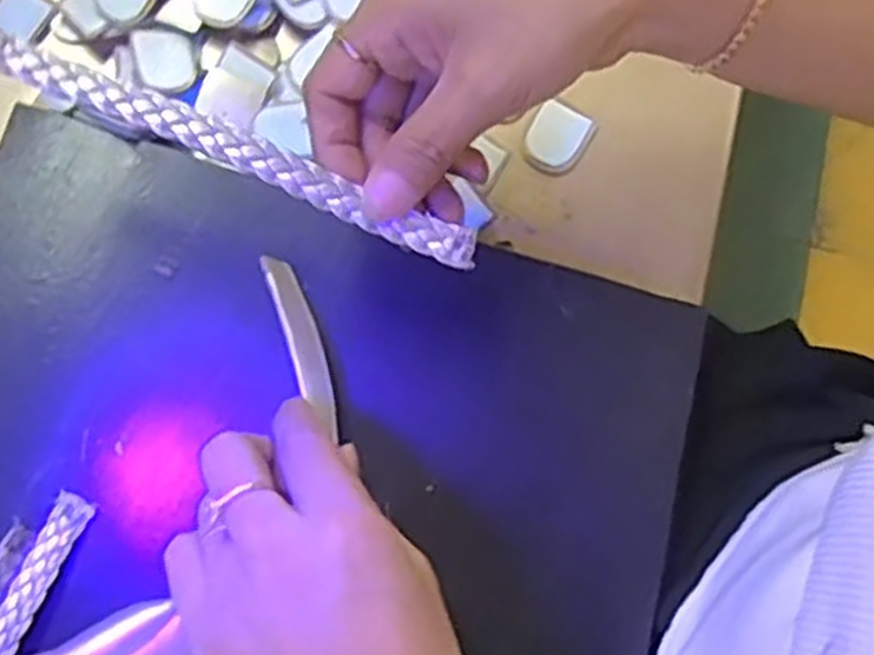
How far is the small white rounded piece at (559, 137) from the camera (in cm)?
41.9
